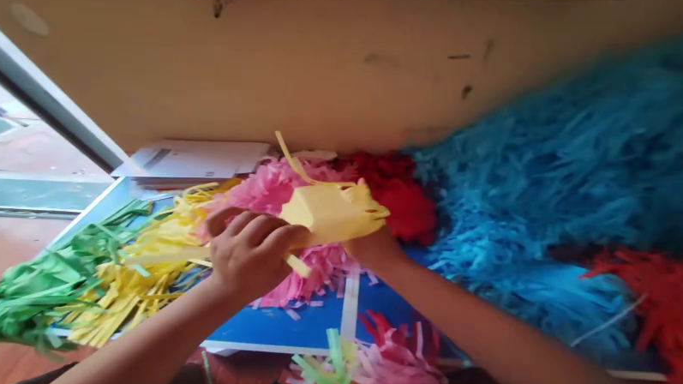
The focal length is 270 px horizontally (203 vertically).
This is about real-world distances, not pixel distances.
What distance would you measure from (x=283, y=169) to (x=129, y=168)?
43.1 centimetres

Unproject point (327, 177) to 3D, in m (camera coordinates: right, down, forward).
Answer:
(-0.027, -0.037, 0.546)

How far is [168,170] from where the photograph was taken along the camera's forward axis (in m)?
0.661

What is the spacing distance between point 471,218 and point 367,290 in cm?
26.2

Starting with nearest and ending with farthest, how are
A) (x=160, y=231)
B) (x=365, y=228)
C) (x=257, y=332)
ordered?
(x=365, y=228), (x=257, y=332), (x=160, y=231)

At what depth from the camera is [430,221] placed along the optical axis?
51.1 centimetres

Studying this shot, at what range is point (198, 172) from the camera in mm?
641

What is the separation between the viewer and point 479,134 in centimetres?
55.2

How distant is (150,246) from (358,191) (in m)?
0.429

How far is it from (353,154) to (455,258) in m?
0.429

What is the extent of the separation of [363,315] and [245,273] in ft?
0.861

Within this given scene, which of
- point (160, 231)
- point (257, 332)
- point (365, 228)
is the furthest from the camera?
point (160, 231)

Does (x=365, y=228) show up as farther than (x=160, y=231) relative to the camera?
No

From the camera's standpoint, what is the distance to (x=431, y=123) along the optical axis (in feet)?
2.112

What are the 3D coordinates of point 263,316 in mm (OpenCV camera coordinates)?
(-125, 262, 399)

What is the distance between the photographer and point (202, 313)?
0.234 m

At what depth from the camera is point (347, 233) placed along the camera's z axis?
0.278 meters

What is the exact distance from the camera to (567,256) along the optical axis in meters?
0.443

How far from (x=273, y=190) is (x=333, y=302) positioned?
0.308m

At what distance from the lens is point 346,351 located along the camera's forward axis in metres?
0.342

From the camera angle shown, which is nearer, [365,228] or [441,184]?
[365,228]

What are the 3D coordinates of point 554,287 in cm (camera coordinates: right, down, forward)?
(33.7, 20.0, 40.0)

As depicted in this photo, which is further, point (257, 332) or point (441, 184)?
point (441, 184)
